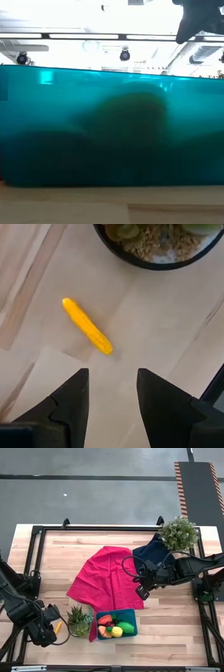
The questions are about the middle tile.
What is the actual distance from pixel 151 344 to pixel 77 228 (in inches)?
5.15

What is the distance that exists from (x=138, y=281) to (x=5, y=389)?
0.554 ft

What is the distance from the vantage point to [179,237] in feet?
0.489

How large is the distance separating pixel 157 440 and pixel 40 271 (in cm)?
16.7

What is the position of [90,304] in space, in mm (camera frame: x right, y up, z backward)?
(-20, 29, -208)

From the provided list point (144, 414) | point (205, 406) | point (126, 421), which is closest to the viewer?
point (205, 406)

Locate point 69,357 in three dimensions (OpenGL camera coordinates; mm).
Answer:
(-43, -21, -217)

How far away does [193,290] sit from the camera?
22.7cm

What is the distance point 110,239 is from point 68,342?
0.106 meters

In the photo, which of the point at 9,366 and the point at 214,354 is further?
the point at 214,354

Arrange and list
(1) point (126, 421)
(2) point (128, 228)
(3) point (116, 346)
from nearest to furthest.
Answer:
1. (2) point (128, 228)
2. (3) point (116, 346)
3. (1) point (126, 421)

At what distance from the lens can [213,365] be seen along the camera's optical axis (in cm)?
25.5

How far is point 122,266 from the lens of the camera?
0.676ft

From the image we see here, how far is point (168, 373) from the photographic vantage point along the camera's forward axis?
245 millimetres

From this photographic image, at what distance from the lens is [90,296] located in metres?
0.206

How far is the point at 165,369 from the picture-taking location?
24.3 cm

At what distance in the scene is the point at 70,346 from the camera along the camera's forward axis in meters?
0.214

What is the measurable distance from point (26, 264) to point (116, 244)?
8.7cm

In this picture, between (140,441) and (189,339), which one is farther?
(140,441)

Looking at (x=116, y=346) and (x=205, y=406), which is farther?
(x=116, y=346)

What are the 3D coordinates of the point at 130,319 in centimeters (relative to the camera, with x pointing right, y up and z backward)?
(1.8, 1.7, -22.0)

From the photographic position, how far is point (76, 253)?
0.638ft

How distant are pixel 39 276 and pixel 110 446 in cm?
20.3
